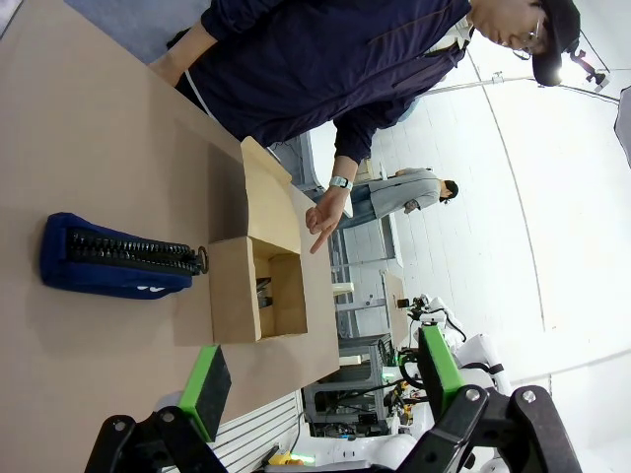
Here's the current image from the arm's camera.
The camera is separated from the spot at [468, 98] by 436.9 cm.
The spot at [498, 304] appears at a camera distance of 385.5 cm.
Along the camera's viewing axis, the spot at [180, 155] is 58.2 cm out.
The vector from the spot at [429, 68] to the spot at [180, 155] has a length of 59.6 cm.
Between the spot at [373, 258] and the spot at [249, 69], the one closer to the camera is the spot at [249, 69].
